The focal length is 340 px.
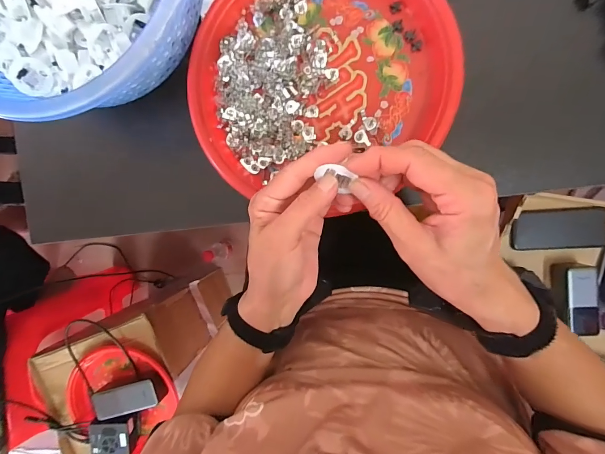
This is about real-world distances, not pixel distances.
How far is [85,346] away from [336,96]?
0.697 meters

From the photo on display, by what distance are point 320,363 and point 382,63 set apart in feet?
0.968

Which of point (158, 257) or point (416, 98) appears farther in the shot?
point (158, 257)

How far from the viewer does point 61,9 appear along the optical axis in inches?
10.92

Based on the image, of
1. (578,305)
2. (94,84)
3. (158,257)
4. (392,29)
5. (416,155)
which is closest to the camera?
(416,155)

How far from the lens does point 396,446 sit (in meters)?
0.254

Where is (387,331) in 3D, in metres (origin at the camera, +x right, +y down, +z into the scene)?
(0.083, 0.104, 0.346)

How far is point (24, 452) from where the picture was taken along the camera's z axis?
113.2 cm

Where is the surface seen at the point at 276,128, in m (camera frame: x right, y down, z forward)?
(-0.027, -0.098, 0.337)

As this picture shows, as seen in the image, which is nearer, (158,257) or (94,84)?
(94,84)

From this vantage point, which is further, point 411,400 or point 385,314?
point 385,314

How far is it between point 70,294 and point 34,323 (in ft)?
0.393

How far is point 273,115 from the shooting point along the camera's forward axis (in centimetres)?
33.6

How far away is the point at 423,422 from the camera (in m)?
0.266

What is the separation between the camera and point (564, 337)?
11.48 inches

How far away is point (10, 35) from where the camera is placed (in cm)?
30.5

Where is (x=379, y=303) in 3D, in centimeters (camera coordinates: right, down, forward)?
(8.7, 8.9, 40.1)

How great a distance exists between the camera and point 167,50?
0.296 m

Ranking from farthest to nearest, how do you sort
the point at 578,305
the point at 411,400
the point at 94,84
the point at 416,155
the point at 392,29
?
the point at 578,305 → the point at 392,29 → the point at 411,400 → the point at 94,84 → the point at 416,155

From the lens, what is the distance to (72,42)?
30.2 cm

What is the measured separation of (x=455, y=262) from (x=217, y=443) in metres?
0.239

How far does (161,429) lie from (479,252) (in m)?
0.321

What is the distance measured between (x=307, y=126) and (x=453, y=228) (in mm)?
183
